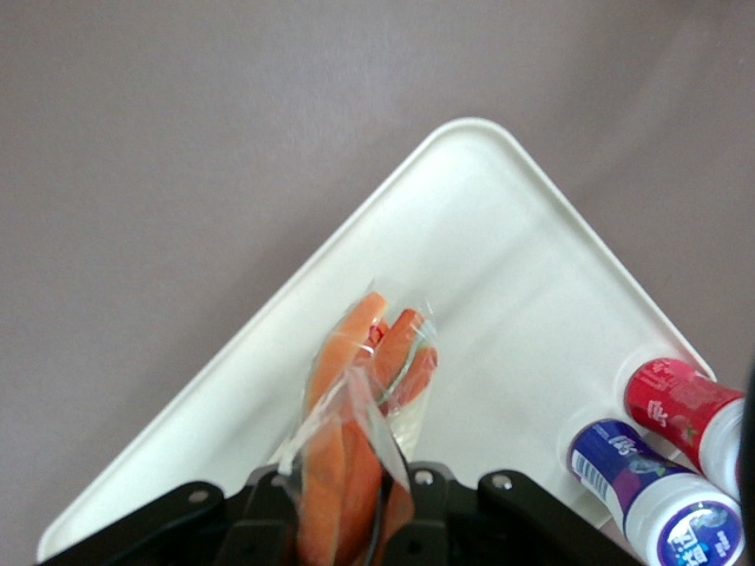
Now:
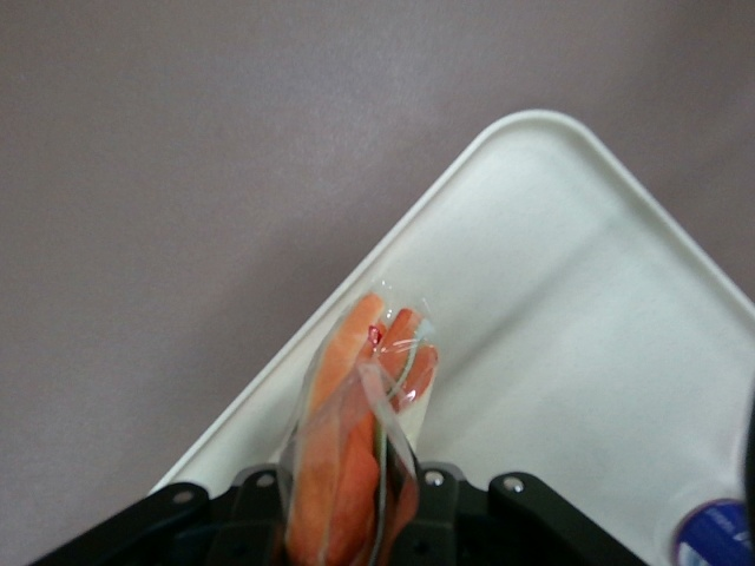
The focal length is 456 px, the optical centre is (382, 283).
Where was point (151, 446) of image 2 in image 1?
[163, 376]
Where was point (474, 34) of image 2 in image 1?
[430, 55]
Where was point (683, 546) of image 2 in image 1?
[575, 452]
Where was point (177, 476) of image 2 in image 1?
[185, 401]
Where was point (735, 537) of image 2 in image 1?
[609, 441]
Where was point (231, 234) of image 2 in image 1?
[233, 206]
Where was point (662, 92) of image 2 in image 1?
[571, 107]
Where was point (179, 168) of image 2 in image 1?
[191, 150]
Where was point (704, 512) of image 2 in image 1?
[592, 427]
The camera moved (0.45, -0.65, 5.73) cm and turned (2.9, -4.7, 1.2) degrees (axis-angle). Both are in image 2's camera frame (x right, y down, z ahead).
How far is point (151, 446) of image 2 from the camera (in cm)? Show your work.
Same point in image 1: (163, 376)
Lens distortion: small
Corrected for the turn = (163, 376) rotated by (-2.9, 4.7, -1.2) degrees = (207, 401)
Parallax in x = 207 - 151 = 56 px
Pixels from centre = 207 - 382 = -175 px
Depth = (focal length * move right - pixels from centre * move ahead) / parallax = (456 * 0.45 - (-175) * 5.73) / 56 = (205.2 - (-1002.75)) / 56 = 1207.95 / 56 = 21.6 cm
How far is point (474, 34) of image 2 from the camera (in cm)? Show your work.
Same point in image 1: (430, 55)
Lens distortion: small
Corrected for the turn = (430, 55) rotated by (-2.9, 4.7, -1.2) degrees = (462, 79)
Parallax in y = 79 - 34 = 45 px
Pixels from centre = 79 - 283 = -204 px
Depth = (focal length * move down - pixels from centre * move ahead) / parallax = (456 * (-0.65) - (-204) * 5.73) / 45 = (-296.4 - (-1168.92)) / 45 = 872.52 / 45 = 19.4 cm
